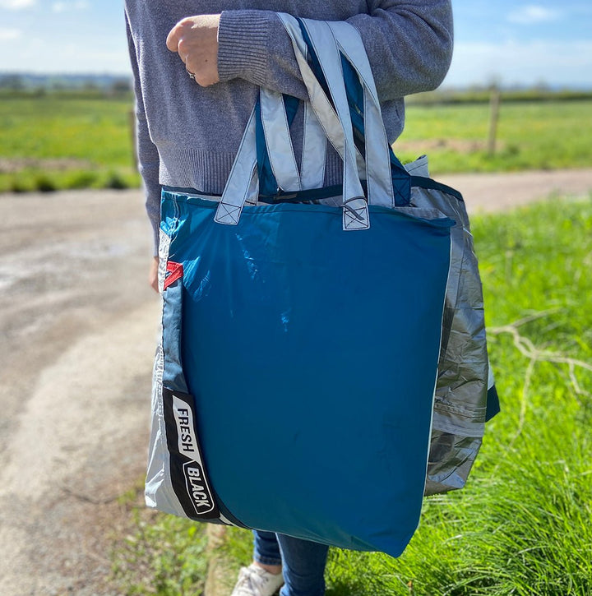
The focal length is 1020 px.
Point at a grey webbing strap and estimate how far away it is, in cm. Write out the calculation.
Position in the image: (342, 107)
Edge pixels: (321, 21), (362, 228)
Apparent size = √((362 − 321)² + (228 − 21)²) = 211 px
Real size ≈ 29.3 cm
Distance = focal length × real size ÷ apparent size = 1020 × 29.3 ÷ 211 = 141.6 cm
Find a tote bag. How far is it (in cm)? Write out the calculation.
Position in the image: (302, 332)
Edge pixels: (286, 533), (327, 24)
Apparent size = √((327 − 286)² + (533 − 24)²) = 511 px
Real size ≈ 68.8 cm
Distance = focal length × real size ÷ apparent size = 1020 × 68.8 ÷ 511 = 137.3 cm
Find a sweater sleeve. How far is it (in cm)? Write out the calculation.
Position in the image: (145, 149)
Edge pixels: (126, 14), (157, 254)
Apparent size = √((157 − 126)² + (254 − 14)²) = 242 px
Real size ≈ 40.2 cm
Distance = focal length × real size ÷ apparent size = 1020 × 40.2 ÷ 242 = 169.4 cm
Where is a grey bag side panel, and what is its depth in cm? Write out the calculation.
Position in the image: (457, 353)
Edge pixels: (425, 159), (460, 487)
Apparent size = √((460 − 425)² + (487 − 159)²) = 330 px
Real size ≈ 47.0 cm
Distance = focal length × real size ÷ apparent size = 1020 × 47.0 ÷ 330 = 145.3 cm
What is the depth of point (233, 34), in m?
1.408
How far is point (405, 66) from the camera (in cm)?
146.4
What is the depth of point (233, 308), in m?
1.371
